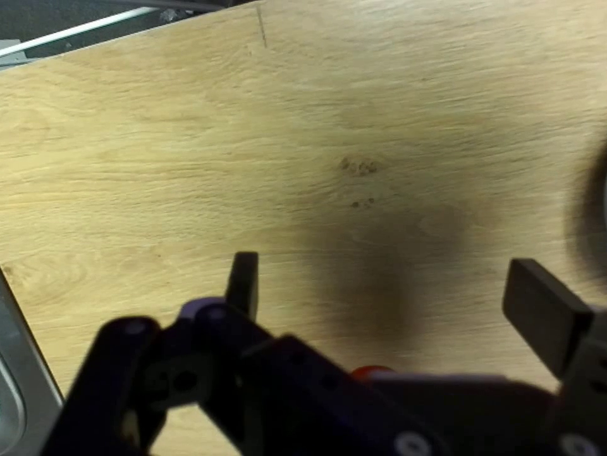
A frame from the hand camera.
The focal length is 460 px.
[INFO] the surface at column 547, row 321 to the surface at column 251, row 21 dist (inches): 10.0
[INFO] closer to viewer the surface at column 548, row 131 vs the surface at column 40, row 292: surface at column 548, row 131
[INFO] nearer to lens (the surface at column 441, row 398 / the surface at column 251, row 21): surface at column 441, row 398
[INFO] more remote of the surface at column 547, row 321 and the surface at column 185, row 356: surface at column 547, row 321
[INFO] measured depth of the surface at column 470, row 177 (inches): 12.5
